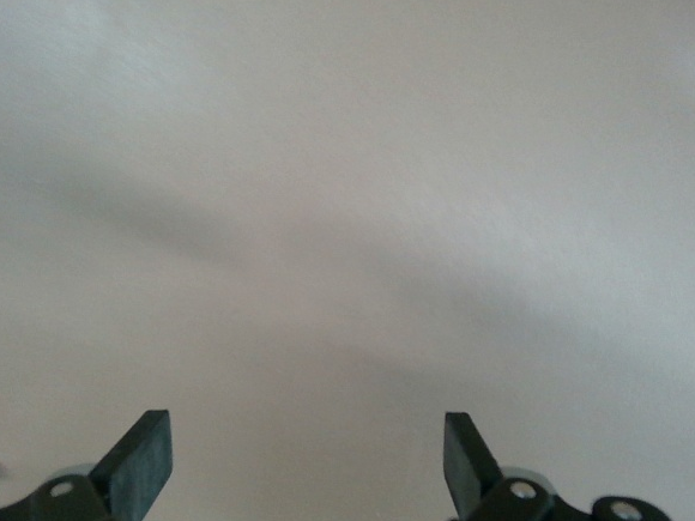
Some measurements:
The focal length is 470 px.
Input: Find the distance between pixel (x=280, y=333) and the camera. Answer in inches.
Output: Roughly 13.2 inches
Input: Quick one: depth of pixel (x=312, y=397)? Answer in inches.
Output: Roughly 13.7 inches
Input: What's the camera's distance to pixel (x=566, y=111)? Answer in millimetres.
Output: Roughly 325 millimetres
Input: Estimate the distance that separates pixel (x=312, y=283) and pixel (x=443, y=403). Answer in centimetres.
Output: Roughly 14.3 centimetres
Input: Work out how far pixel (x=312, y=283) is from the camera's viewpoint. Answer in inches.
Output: Roughly 13.0 inches
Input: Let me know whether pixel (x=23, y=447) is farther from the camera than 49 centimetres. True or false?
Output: False
